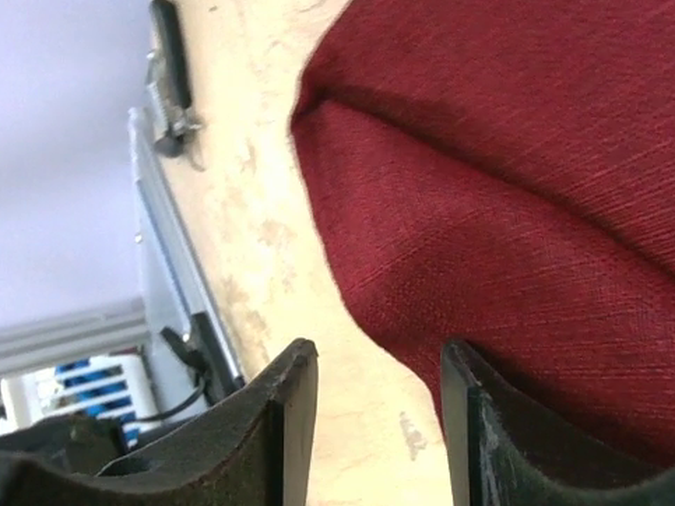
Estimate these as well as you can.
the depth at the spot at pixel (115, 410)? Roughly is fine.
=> About 78 centimetres from the camera.
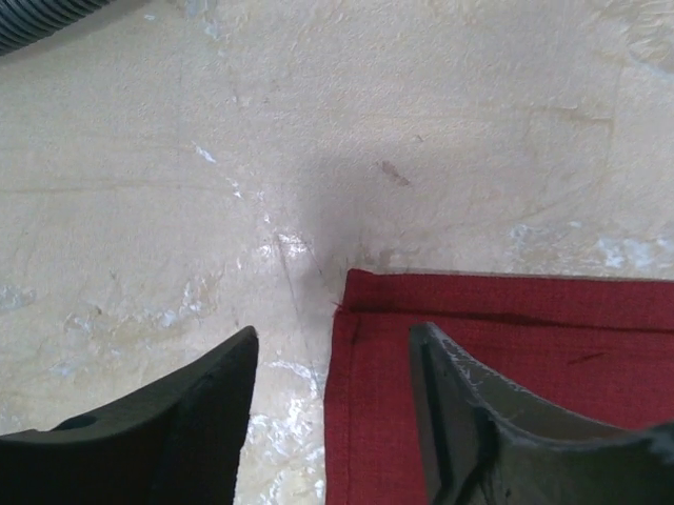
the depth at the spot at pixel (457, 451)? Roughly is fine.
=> About 9 centimetres from the camera.
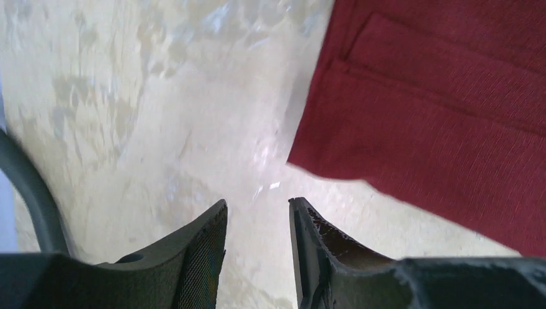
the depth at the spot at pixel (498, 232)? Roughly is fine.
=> About 18 centimetres from the camera.
